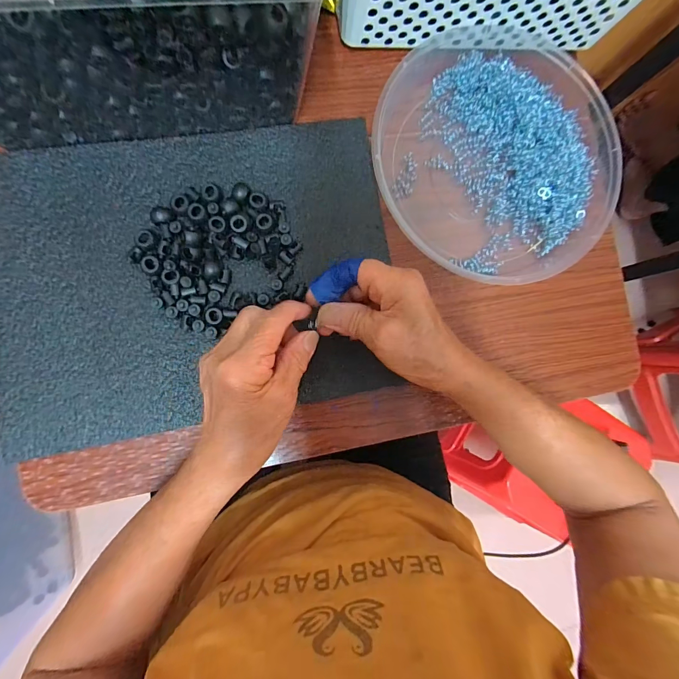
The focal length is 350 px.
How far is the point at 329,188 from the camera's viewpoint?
0.32m

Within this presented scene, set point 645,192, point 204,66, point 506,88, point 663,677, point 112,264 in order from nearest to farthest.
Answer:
point 663,677, point 204,66, point 112,264, point 506,88, point 645,192

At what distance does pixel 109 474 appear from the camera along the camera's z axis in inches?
11.41

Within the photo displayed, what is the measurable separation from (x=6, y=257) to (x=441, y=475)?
51.6cm

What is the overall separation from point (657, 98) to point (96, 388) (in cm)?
125.8

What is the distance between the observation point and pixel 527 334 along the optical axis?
0.35 m

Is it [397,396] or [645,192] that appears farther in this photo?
[645,192]

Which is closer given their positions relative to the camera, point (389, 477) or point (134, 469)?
point (134, 469)

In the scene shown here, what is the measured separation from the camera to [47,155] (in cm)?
29.0

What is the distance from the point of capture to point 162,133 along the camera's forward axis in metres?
0.30

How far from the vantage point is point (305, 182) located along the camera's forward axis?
12.46 inches

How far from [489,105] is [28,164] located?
412 millimetres

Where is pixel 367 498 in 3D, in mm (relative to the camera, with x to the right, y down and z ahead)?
(27, 152, 332)

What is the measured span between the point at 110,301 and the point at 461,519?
40.2 cm

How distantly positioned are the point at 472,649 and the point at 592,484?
151 millimetres

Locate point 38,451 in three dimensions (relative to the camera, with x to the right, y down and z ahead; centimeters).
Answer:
(-23.7, 8.8, 27.5)

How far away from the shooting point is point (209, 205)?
0.29 meters

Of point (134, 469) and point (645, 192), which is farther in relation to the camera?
point (645, 192)

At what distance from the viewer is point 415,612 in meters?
0.22

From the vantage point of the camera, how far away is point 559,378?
0.36 metres

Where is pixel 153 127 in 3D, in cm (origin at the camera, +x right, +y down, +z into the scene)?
(-15.6, -17.8, 29.2)

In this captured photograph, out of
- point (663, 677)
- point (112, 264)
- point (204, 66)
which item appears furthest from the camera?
point (112, 264)

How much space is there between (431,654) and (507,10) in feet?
1.61
